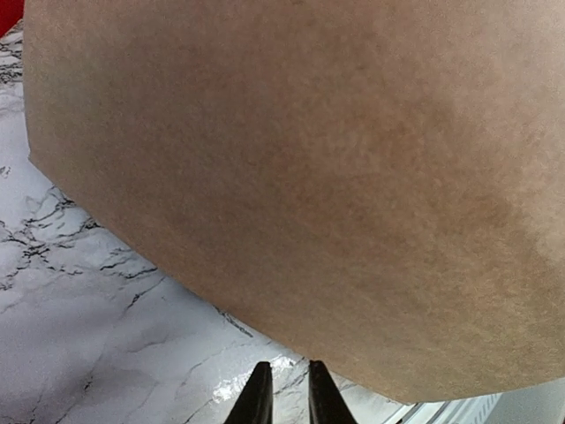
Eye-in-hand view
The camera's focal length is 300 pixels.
### the depth at the surface at (x=185, y=317)? Answer in inches. Round it. Write numbers in words.
five inches

### the depth at the surface at (x=359, y=377)? Answer in inches. Round it. Write numbers in words.
six inches

### the depth at the surface at (x=383, y=167)? Answer in inches. Round it. Write numbers in words.
two inches

